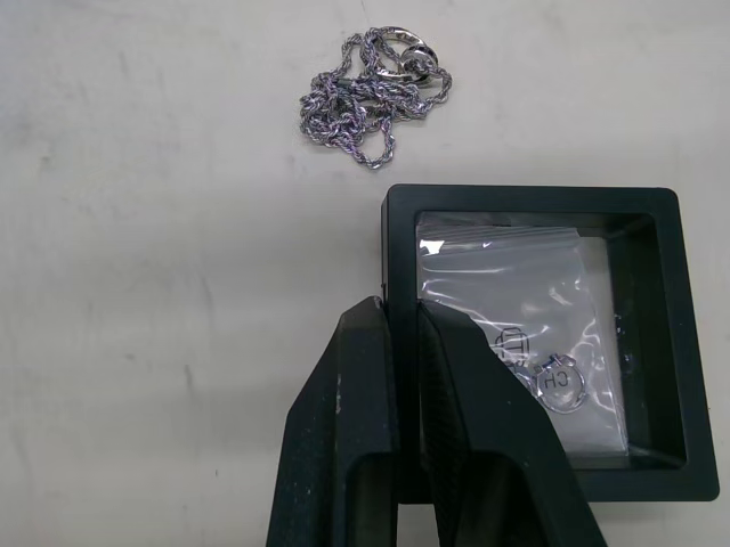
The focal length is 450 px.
> Estimate how far from the lens the surface at (x=587, y=25) is. (Unit: mm) Roughly is fine.
Maybe 131 mm.
> What depth does the camera see the surface at (x=318, y=222) at? (Unit: mm) Roughly is fine.
Close to 118 mm.
> So how far away from us is the surface at (x=144, y=359) in this picture? (Unit: mm) Roughly is fine.
It's 111 mm away.
> Give me the depth of the surface at (x=683, y=304). (Unit: mm) Roughly is fine.
Around 99 mm.
> Between the surface at (x=49, y=201) and the surface at (x=683, y=304), how far is it? (Unit: mm) Roughly is fine.
About 159 mm.
> Is the separation between the surface at (x=378, y=252) and the camera under 300 mm? (yes/no)
Yes.
> Work out how far the surface at (x=49, y=201) is from the camera's viewpoint. (Unit: mm) Roughly is fine.
Roughly 118 mm.
> I'd like the distance from the camera to the surface at (x=103, y=121). (Unit: mm) Roughly is fine.
About 122 mm.
